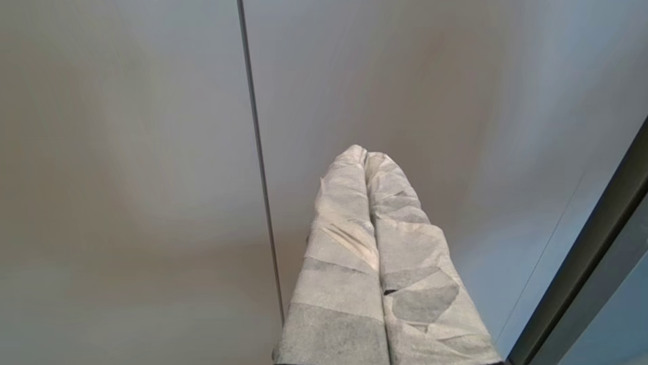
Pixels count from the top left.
range to the beige cabinet doors at (95, 145) (mm) = 361
farther from camera (point (482, 109) vs point (297, 7)) = point (482, 109)
distant one of point (597, 249), point (219, 155) = point (597, 249)
depth at point (477, 73) (mm) = 441
point (258, 347) range from camera (mm) = 660
